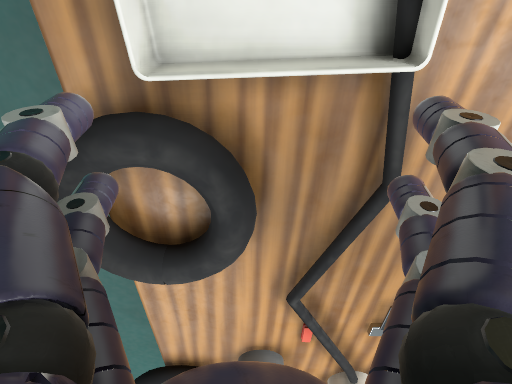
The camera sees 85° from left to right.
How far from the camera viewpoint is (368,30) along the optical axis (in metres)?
0.339

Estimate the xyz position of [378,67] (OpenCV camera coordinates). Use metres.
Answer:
(0.132, -0.134, 0.302)

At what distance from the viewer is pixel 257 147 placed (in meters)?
0.438

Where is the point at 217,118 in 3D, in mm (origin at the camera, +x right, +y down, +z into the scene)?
(-56, -108, 412)

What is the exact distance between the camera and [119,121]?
0.357 metres

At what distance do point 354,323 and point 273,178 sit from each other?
19.68 inches

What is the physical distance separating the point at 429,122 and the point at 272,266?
1.595ft

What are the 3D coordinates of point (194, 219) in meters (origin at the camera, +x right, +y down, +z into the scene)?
(-0.115, 0.051, 0.524)

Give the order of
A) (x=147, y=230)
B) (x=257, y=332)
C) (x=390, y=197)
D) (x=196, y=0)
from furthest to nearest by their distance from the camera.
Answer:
(x=257, y=332)
(x=147, y=230)
(x=196, y=0)
(x=390, y=197)

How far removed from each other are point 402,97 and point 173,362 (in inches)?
36.37

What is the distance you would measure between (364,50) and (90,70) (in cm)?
35.8

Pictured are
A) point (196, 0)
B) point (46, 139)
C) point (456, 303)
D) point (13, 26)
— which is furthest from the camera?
point (13, 26)

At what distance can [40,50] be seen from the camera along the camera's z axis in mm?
1129

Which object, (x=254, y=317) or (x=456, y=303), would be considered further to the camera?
(x=254, y=317)

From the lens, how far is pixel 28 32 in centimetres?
109.2

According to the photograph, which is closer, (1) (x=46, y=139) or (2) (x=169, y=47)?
(1) (x=46, y=139)

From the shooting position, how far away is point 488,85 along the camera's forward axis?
1.259 ft

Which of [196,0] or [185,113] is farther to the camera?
[185,113]

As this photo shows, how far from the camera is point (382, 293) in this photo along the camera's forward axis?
0.654 m

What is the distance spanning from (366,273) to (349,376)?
41.7cm

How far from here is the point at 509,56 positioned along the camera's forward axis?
1.190 ft

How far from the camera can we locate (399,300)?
131 mm

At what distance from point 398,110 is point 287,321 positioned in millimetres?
577
